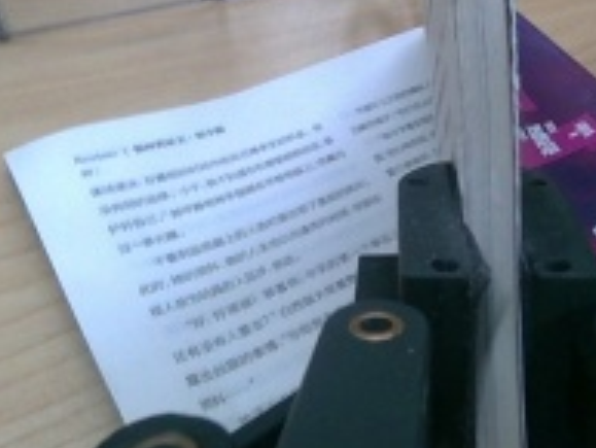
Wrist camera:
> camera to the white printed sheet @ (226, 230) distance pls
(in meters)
0.189 meters
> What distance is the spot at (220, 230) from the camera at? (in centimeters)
18.9 centimeters
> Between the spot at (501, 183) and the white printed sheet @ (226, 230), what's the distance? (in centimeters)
11.9 centimeters
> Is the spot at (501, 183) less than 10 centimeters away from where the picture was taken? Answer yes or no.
Yes
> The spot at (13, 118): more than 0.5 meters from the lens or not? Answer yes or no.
No
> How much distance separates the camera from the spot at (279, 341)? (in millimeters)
168 millimeters
